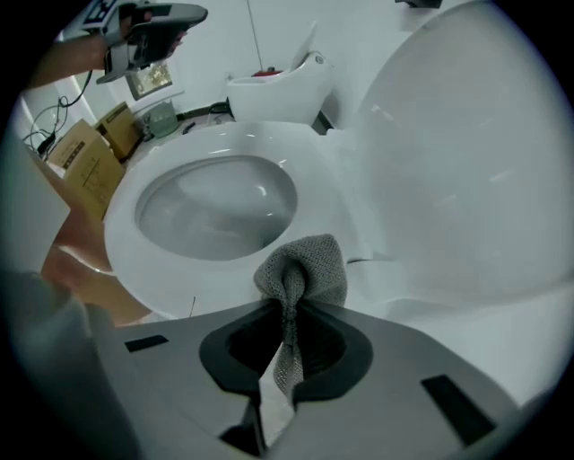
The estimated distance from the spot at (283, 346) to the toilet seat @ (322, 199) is 18.9 cm.
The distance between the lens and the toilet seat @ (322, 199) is 20.2 cm.
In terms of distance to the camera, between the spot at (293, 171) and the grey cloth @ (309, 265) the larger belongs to the spot at (293, 171).
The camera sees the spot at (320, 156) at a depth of 22.5 cm.
